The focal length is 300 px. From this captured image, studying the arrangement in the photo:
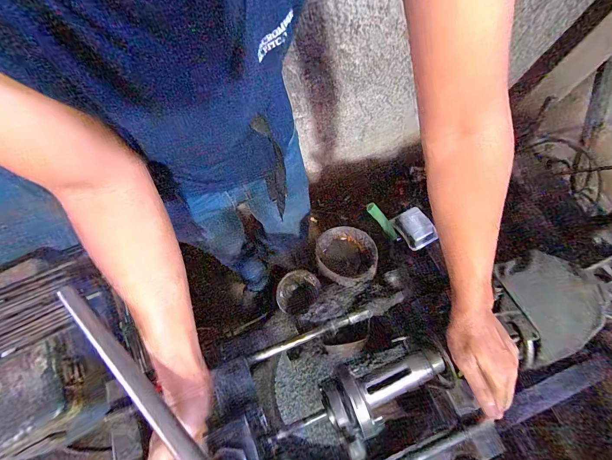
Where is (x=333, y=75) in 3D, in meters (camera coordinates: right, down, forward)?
(0.083, -0.457, 0.893)

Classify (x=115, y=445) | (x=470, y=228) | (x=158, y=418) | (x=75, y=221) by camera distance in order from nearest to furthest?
(x=158, y=418) → (x=75, y=221) → (x=470, y=228) → (x=115, y=445)

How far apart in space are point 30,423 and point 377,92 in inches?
51.99

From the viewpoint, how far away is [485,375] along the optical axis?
0.363m

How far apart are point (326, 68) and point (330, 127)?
0.231 m

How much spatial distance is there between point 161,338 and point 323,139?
94.2 cm

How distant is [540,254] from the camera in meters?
0.449

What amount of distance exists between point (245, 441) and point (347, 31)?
2.951ft

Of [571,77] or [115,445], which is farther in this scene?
[571,77]

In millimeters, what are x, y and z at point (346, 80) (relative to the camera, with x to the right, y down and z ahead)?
(125, -456, 920)

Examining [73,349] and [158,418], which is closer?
[158,418]

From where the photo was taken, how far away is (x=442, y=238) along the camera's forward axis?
377 millimetres

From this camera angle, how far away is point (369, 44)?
84.7 centimetres

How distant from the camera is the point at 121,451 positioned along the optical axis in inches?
16.69

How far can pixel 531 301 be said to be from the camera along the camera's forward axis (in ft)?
1.500

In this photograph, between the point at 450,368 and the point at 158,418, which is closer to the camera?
the point at 158,418

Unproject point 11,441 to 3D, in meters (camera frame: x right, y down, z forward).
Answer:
(-0.697, 0.498, 0.714)

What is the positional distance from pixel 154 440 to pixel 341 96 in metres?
0.960

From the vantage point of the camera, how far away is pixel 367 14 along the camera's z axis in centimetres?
77.2

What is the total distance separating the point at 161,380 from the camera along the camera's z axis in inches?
12.54

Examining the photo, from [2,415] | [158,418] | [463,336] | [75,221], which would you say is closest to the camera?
[158,418]

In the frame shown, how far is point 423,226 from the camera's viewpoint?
1.989 ft

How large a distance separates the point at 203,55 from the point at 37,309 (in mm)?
988
